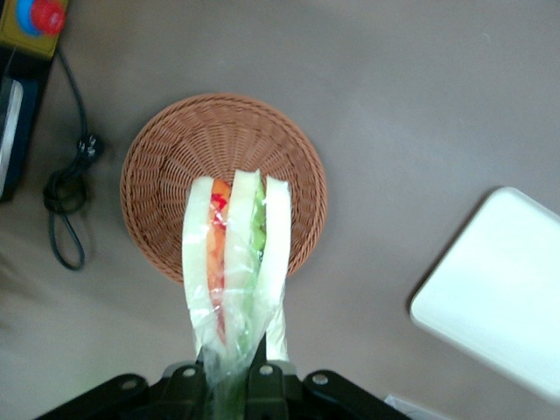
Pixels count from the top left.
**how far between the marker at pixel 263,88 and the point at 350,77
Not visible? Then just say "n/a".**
n/a

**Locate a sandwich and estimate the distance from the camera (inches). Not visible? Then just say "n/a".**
236,254, 5.9 inches

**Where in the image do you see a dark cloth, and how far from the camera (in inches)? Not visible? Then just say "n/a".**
n/a

